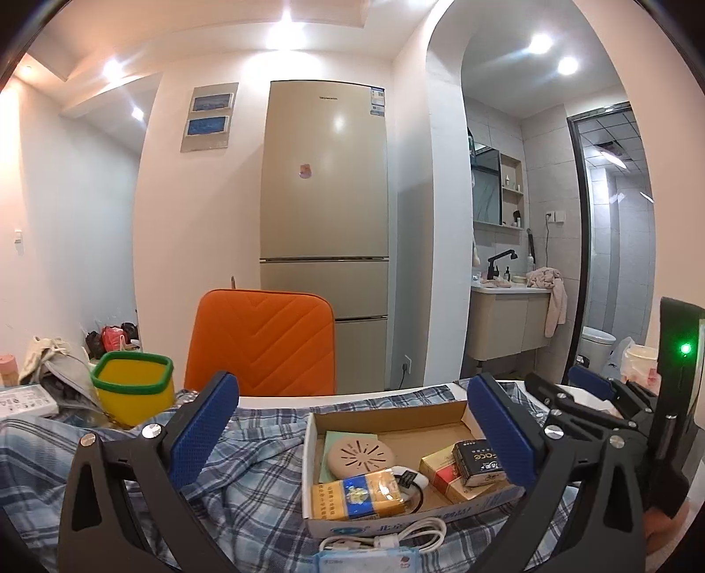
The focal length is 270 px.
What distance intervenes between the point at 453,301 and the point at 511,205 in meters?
1.150

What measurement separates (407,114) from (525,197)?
48.22 inches

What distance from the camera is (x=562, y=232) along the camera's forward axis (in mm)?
1538

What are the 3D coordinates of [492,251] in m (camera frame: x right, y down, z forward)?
(1.051, -0.314, 1.803)

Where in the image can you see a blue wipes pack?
(366, 560)

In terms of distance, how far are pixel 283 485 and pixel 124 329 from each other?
2.905 m

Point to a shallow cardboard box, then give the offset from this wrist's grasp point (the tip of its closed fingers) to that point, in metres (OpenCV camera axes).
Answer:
(384, 419), offset (0.047, 0.144, 0.225)

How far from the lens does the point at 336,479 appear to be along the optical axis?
0.256 m

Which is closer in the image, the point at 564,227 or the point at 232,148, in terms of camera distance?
the point at 232,148

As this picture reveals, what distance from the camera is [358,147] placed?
1.015m

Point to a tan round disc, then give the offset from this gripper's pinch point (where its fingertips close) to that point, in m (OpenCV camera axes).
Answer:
(359,456), offset (0.011, 0.159, 0.150)

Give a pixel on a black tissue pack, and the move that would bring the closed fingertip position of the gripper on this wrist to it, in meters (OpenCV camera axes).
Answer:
(478, 461), offset (0.138, 0.146, 0.098)

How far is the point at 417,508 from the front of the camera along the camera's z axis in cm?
20.2

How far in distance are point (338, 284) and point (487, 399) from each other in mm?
1000

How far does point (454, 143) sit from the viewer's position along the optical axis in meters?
1.177

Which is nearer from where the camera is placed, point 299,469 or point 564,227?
point 299,469

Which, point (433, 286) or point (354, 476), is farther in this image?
point (433, 286)

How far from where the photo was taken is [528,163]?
1770 mm

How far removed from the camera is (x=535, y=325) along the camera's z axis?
146.4 centimetres

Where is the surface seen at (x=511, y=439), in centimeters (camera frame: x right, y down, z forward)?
(5.3, 4.8, 6.8)

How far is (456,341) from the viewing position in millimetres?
1337

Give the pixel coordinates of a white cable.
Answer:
(406, 533)

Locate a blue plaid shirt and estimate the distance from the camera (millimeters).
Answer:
(247, 476), 256 millimeters
